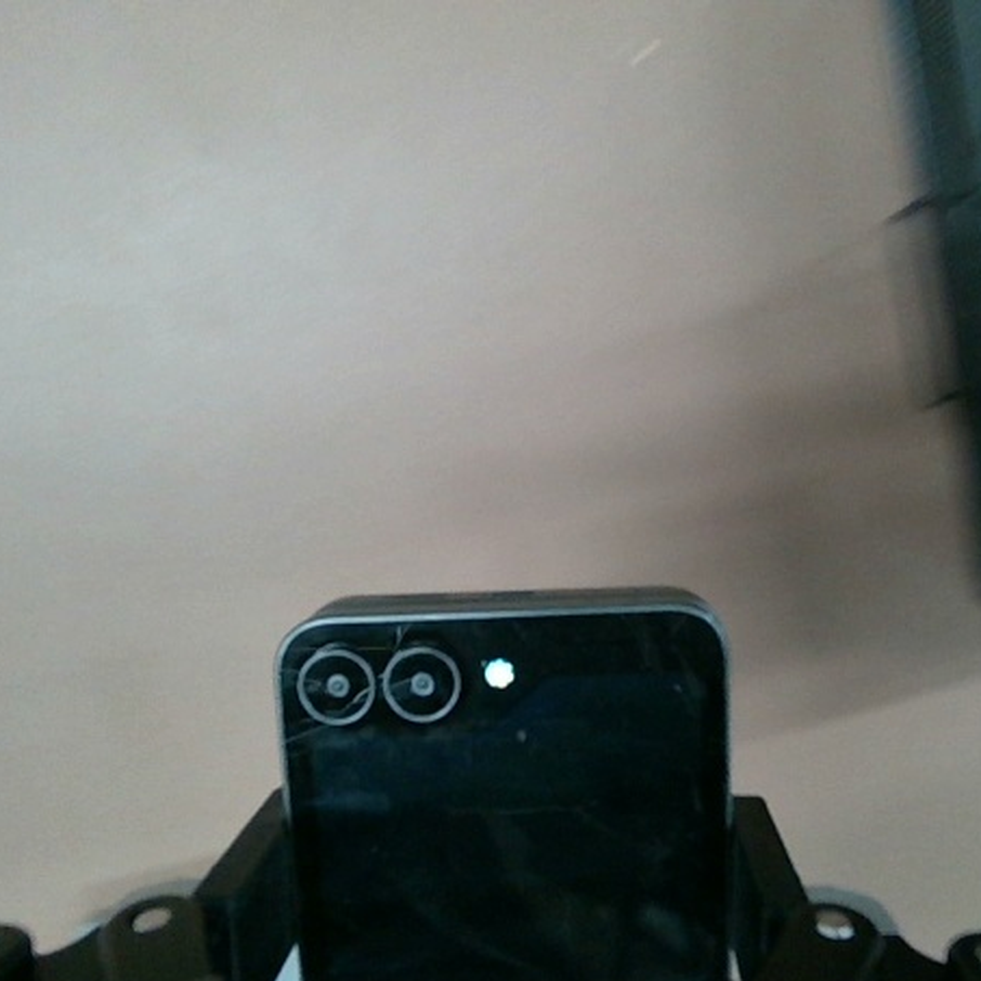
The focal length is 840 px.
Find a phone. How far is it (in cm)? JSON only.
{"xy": [505, 759], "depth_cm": 14.4}
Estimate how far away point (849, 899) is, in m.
0.460
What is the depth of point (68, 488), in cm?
37.9
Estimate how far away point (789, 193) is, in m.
0.371
